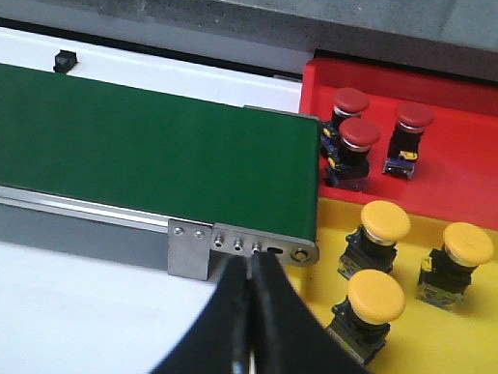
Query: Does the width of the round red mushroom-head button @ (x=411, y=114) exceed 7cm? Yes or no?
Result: no
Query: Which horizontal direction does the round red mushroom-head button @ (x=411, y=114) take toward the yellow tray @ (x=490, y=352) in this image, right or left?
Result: right
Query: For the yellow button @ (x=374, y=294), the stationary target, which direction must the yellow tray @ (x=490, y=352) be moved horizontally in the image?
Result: left
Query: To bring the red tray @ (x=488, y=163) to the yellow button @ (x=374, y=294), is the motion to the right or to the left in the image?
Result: left
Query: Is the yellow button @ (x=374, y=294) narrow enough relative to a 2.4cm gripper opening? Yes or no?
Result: no
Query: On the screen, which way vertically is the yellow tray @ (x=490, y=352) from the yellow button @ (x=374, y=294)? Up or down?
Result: down
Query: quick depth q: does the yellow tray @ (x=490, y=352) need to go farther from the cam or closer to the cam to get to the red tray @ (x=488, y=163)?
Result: farther
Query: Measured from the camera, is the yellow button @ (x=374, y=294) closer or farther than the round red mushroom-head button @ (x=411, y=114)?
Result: closer
